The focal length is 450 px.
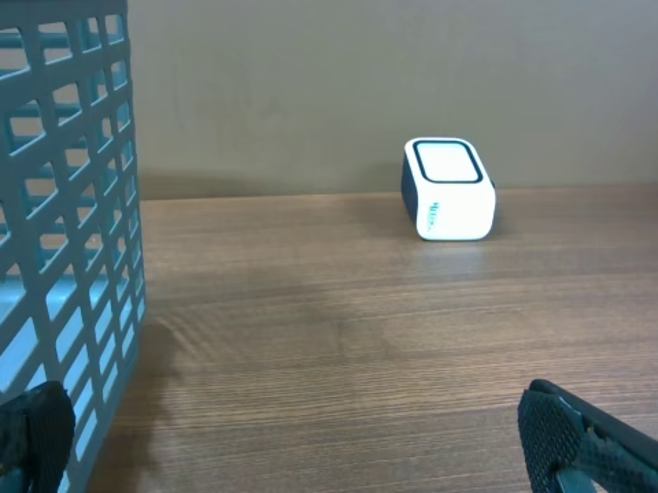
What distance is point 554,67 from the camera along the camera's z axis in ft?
1.97

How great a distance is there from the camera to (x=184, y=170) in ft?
1.95

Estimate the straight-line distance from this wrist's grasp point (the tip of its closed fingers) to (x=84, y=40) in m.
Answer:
0.19

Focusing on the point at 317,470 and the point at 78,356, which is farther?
the point at 317,470

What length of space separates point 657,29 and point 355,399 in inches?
24.56

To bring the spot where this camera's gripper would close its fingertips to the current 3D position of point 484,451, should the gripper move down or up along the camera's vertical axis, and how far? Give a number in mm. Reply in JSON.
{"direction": "down", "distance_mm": 96}

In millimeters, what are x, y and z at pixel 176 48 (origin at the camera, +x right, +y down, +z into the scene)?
(-181, -234, 513)

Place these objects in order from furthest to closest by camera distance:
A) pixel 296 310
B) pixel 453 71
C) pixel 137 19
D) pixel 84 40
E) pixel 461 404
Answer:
1. pixel 453 71
2. pixel 137 19
3. pixel 296 310
4. pixel 461 404
5. pixel 84 40

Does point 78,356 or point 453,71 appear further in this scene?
point 453,71

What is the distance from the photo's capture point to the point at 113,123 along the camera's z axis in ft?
0.76

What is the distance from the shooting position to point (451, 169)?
1.741 ft

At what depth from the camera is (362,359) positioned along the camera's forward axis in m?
0.35

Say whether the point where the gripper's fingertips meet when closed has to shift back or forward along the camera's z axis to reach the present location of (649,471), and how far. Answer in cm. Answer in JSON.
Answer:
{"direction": "back", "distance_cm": 3.0}

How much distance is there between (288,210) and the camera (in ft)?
1.91

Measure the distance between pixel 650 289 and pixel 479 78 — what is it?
32.0cm

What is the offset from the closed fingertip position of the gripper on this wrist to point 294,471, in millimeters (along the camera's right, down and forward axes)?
(-14, 102, 171)

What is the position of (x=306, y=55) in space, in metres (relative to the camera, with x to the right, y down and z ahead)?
(-0.029, -0.234, 0.543)

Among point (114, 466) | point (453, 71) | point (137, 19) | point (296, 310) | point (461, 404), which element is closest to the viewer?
point (114, 466)

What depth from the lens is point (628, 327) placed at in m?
0.40

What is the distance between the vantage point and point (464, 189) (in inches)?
19.96

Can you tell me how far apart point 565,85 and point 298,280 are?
46.2 centimetres

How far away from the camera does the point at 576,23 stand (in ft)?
1.89

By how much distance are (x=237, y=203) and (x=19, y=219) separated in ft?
1.49

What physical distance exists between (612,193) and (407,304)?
446 mm

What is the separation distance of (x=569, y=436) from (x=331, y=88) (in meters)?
0.54

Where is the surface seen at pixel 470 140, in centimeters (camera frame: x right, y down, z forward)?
(19.8, -14.9, 63.8)
